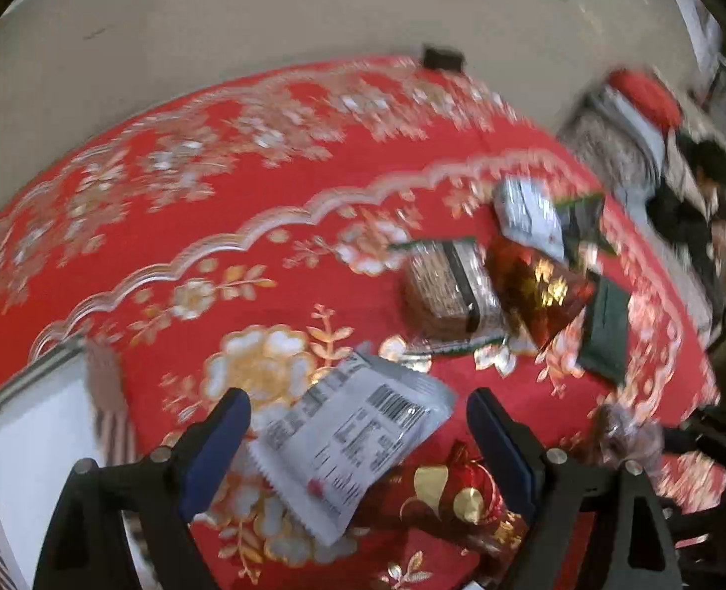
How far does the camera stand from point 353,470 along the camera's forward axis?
104mm

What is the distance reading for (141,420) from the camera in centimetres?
12.4

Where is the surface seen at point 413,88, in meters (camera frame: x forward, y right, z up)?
(0.333, 0.067, 0.273)

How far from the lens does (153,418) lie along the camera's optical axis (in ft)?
0.414

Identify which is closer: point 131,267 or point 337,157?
point 131,267

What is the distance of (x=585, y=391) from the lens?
156 mm

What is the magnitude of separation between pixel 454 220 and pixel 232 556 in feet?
0.824

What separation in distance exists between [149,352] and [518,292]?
0.704ft

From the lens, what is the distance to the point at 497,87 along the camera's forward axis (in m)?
0.580

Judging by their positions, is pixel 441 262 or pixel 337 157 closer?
pixel 441 262

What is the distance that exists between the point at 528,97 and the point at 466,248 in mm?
825

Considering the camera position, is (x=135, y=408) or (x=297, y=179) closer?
(x=135, y=408)

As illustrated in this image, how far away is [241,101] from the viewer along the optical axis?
28.9 centimetres

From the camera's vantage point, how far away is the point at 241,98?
0.294 m

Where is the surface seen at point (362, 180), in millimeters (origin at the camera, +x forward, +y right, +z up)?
(224, 0, 88)

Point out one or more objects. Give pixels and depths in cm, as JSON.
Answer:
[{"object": "white barcode packet", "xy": [357, 443], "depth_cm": 11.0}, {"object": "red flowered tablecloth", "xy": [243, 174], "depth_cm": 21.9}]

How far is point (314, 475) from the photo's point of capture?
105mm

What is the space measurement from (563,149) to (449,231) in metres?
0.275
